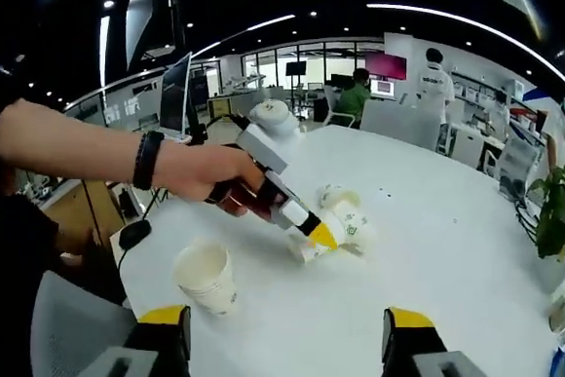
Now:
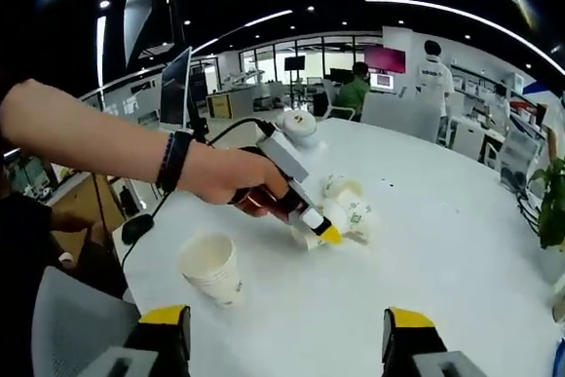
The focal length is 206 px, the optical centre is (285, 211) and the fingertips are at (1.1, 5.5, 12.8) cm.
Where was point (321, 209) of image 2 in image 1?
[310, 210]
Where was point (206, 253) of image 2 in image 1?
[201, 263]
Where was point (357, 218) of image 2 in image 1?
[353, 230]
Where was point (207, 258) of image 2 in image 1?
[203, 268]
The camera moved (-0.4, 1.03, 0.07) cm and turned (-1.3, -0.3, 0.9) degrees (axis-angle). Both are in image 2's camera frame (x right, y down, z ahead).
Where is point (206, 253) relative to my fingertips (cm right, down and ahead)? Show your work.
Same point in image 1: (201, 263)
Lens distortion: small
Corrected for the turn = (201, 263) rotated by (1.3, 0.3, -0.9) degrees = (203, 259)
Parallax in y = 259 - 253 = 6 px, too small to triangulate
Depth ≈ 25.0 cm
Right of the camera ≈ -10.4 cm
Down from the camera ≈ 5.5 cm
Offset = (right, down, depth) - fingertips = (-10.4, 5.5, 25.0) - (1.1, 5.5, 12.8) = (-11.5, 0.0, 12.2) cm
If I closed now, would that point be between the fingertips? no
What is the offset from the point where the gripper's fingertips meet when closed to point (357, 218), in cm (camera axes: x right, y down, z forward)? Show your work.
Same point in image 1: (353, 230)
Lens distortion: small
Corrected for the turn = (353, 230) rotated by (1.3, 0.3, -0.9) degrees = (354, 224)
Parallax in y = 224 - 218 = 6 px, too small to triangulate
Depth ≈ 33.3 cm
Right of the camera ≈ 12.3 cm
Down from the camera ≈ 1.2 cm
Offset = (right, down, depth) - fingertips = (12.3, 1.2, 33.3) - (1.1, 5.5, 12.8) = (11.2, -4.3, 20.5) cm
If I closed now, would that point be between the fingertips? no
